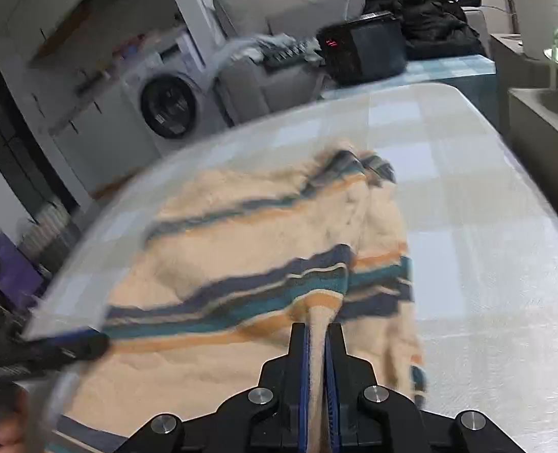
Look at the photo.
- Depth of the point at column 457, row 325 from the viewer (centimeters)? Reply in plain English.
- Seen from the camera, the point at column 457, row 325 lies at a depth of 15.0 centimetres.
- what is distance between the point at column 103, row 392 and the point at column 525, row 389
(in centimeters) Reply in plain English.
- Taking depth into account, the point at column 103, row 392 and the point at column 525, row 389 are 27.6 centimetres apart.
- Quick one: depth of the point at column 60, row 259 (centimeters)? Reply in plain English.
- In this image, the depth of the point at column 60, row 259 is roughly 146.8 centimetres.
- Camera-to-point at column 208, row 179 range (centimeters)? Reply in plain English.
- The distance between the lens and the point at column 208, row 179 is 35.3 centimetres.
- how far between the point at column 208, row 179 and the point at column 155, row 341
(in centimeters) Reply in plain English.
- Taking depth into account, the point at column 208, row 179 and the point at column 155, row 341 are 19.9 centimetres apart.
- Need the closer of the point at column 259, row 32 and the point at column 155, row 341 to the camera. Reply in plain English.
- Looking at the point at column 259, row 32 and the point at column 155, row 341, what sits nearer the lens is the point at column 155, row 341.
